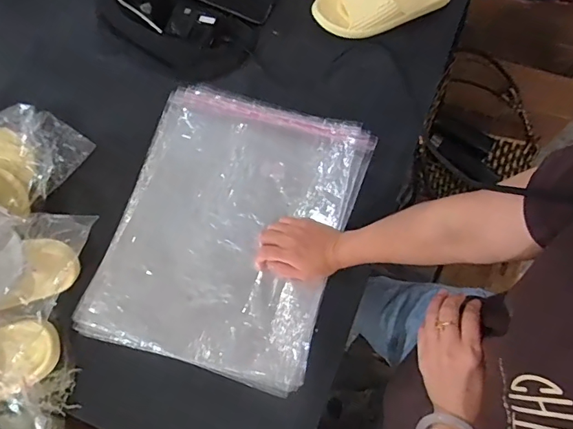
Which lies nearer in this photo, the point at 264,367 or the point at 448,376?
the point at 448,376

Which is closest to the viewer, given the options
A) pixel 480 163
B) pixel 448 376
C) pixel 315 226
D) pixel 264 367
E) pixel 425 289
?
pixel 448 376

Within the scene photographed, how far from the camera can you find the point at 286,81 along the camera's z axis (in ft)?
2.57

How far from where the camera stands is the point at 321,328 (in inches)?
55.15

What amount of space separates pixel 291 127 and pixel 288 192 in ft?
0.34

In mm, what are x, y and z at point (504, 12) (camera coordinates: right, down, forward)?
(640, -594, 1362)

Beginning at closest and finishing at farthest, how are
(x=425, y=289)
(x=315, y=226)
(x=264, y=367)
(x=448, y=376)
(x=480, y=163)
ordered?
1. (x=448, y=376)
2. (x=264, y=367)
3. (x=315, y=226)
4. (x=425, y=289)
5. (x=480, y=163)

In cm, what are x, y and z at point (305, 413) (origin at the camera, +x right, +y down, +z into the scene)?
(5.3, 55.7, 129.3)

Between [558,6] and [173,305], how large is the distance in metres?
1.41

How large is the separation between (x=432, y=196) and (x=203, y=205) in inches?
32.64

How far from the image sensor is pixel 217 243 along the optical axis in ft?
2.18

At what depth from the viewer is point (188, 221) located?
0.67 m

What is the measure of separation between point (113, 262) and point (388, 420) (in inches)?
17.45

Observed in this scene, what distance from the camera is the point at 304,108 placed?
0.80 metres

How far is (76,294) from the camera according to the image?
0.65 m

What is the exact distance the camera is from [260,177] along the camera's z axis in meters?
0.69

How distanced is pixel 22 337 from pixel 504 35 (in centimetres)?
148.7

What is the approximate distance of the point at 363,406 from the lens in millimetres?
1314

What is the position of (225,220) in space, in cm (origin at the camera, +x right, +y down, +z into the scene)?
(-8.9, 0.9, 67.4)

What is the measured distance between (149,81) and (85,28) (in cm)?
15.5

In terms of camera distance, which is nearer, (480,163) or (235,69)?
(235,69)

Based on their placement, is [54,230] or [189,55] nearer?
[54,230]

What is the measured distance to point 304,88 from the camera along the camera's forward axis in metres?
0.78
